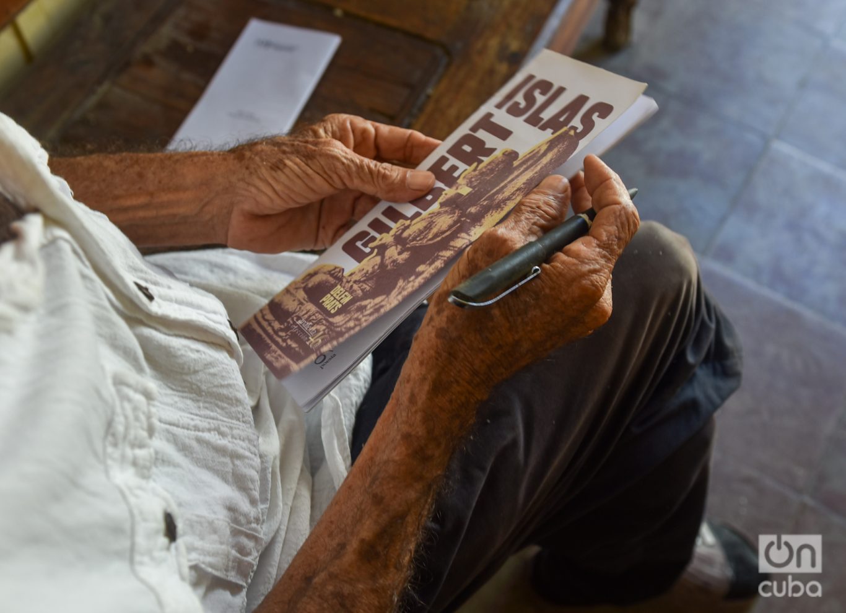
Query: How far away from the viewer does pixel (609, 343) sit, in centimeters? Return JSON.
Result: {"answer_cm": 71.0}
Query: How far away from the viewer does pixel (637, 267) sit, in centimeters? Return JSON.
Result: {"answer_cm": 73.1}
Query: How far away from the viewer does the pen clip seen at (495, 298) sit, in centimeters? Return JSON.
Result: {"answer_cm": 63.2}
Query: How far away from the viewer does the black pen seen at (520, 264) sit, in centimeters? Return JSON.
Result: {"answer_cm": 63.1}
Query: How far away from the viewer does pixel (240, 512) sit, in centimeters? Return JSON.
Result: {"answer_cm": 63.8}
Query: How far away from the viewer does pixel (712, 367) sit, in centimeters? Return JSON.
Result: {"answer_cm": 81.3}
